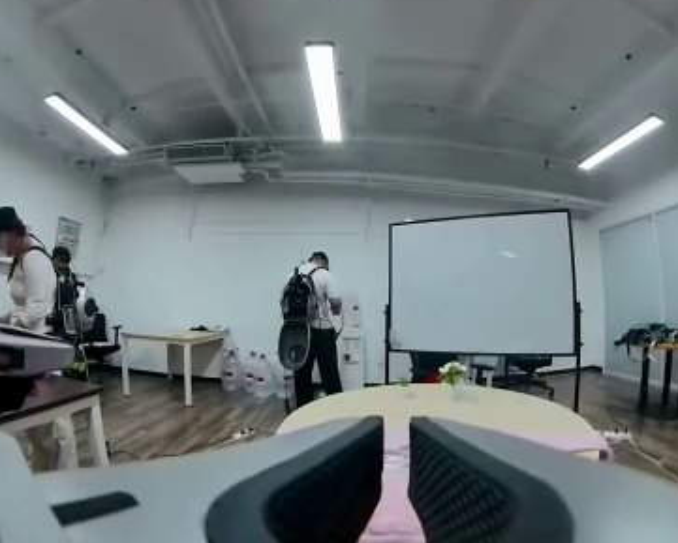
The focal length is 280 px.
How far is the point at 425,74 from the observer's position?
9.152 feet

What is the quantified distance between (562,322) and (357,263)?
2.810m

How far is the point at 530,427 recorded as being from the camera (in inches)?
26.03

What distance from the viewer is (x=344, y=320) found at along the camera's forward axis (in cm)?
366.9

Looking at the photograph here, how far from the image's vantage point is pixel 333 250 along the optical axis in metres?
3.957

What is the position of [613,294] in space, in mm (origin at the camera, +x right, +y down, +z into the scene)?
(4136, 323, 3082)

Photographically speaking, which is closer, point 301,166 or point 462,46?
point 462,46

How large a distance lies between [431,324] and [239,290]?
118.26 inches

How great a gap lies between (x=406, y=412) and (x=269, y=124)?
3.763 metres

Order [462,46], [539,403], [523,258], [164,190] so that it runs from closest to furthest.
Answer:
[539,403] → [523,258] → [462,46] → [164,190]

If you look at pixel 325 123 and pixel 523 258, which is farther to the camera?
pixel 325 123

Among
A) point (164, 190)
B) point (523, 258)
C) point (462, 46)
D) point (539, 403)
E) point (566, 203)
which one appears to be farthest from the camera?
point (164, 190)

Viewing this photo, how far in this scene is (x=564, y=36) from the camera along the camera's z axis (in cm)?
176.3

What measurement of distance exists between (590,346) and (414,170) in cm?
396.4

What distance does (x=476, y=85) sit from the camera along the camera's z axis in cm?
279.7

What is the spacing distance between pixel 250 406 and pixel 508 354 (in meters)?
2.738

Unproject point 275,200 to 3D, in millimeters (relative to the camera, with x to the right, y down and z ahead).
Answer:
(-956, -1047, 4193)

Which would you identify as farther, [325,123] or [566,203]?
[566,203]

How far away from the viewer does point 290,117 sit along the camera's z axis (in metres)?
3.626

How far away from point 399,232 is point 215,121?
3.280 m

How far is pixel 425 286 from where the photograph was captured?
178.6cm

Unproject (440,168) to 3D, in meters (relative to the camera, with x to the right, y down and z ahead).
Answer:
(1.465, -1.564, 3.910)

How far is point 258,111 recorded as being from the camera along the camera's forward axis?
3421 millimetres
